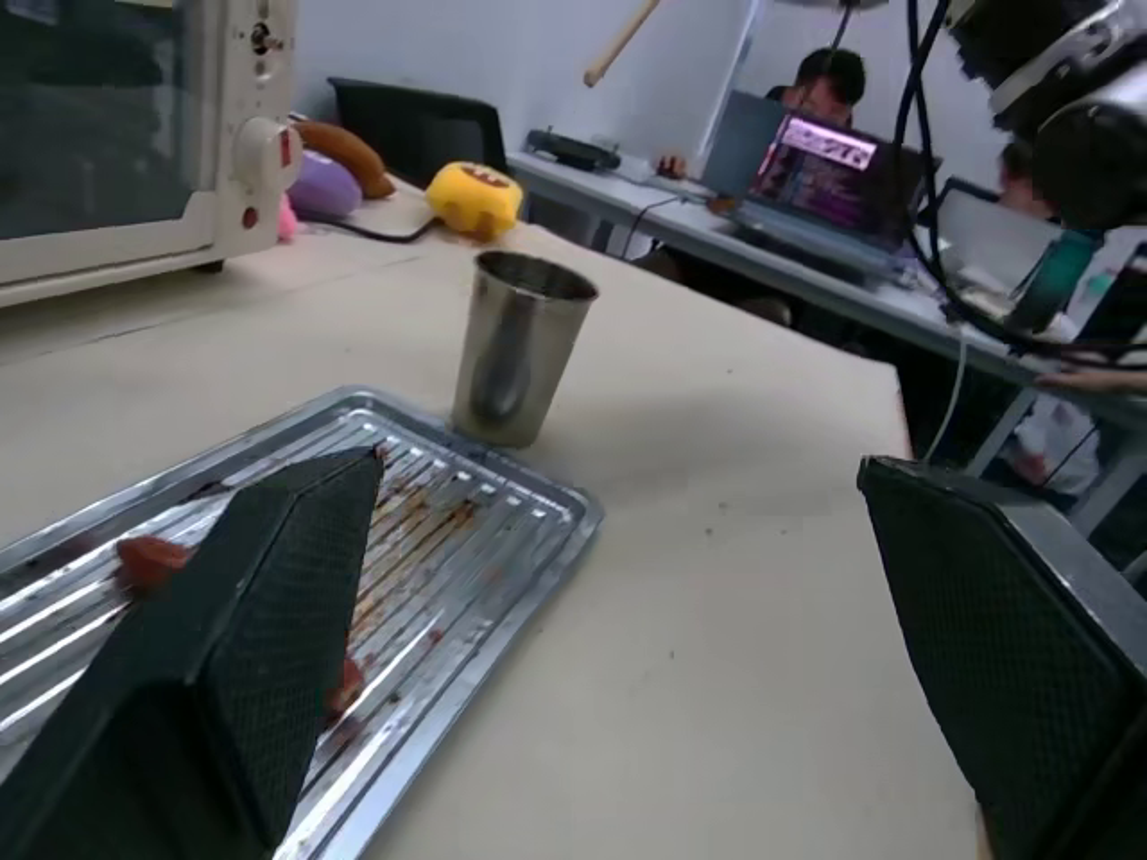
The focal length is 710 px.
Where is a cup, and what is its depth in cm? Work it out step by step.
Position in the image: (531, 303)
Opposite edges: (467, 332), (564, 370)
Size in the image = sqrt((564 - 467)^2 + (370 - 332)^2) = 104 px
Physical size: about 5.1 cm
Distance = focal length * physical size / size in the image = 710 * 5.1 / 104 = 34.8 cm
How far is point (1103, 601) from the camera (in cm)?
6.2
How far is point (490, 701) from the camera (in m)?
0.226
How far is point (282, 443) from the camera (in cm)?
30.0
